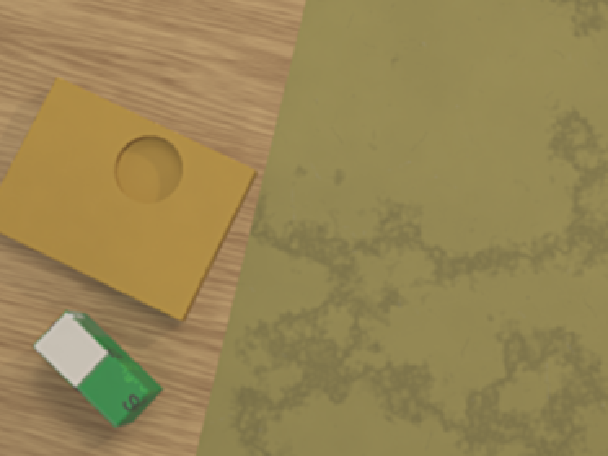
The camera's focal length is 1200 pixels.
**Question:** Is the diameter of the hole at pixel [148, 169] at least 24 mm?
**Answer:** yes

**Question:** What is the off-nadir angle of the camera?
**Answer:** 7°

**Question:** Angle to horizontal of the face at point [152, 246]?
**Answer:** 0°

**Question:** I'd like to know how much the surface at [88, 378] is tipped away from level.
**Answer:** 0°

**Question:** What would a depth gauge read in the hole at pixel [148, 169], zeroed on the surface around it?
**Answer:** 7 mm

